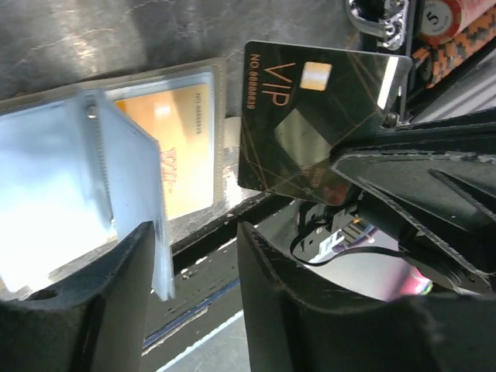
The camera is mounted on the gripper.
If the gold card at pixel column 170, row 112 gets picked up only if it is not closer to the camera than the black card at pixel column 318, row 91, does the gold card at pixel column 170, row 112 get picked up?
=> Yes
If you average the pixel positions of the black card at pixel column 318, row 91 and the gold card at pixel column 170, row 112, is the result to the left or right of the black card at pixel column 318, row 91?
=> Left
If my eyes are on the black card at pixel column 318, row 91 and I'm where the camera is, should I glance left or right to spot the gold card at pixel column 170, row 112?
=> Left
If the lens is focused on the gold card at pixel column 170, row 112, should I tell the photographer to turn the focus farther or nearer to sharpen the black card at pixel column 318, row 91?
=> Nearer
